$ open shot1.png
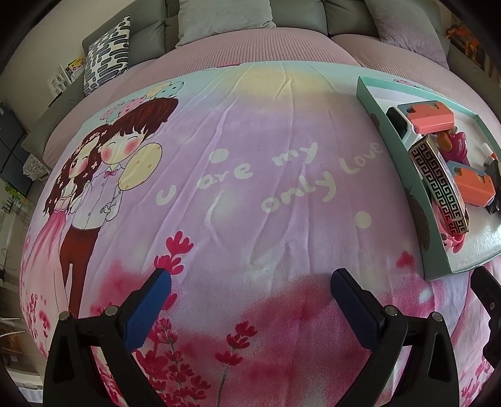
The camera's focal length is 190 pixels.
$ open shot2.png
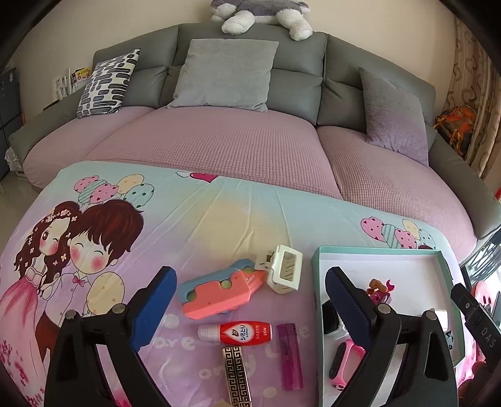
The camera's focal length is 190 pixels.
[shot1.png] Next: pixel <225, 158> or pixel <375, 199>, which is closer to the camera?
pixel <375, 199>
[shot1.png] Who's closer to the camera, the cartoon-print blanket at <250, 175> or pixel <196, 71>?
the cartoon-print blanket at <250, 175>
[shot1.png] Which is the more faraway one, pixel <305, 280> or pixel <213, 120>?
pixel <213, 120>
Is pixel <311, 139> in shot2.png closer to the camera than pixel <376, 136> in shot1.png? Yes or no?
no
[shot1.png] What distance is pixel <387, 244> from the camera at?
110 millimetres
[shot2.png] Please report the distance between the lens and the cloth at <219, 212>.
293 millimetres
